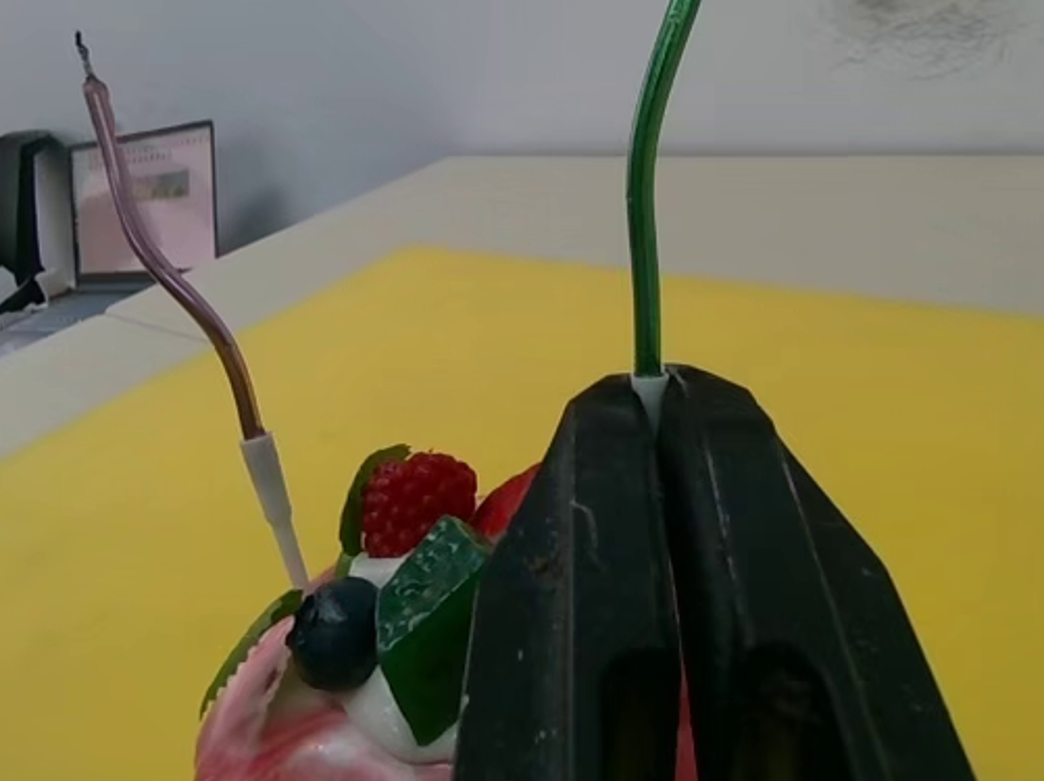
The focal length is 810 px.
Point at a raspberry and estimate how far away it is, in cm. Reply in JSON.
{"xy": [421, 490], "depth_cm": 12.7}
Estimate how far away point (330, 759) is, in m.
0.11
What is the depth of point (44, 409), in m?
0.45
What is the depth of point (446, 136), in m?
0.85
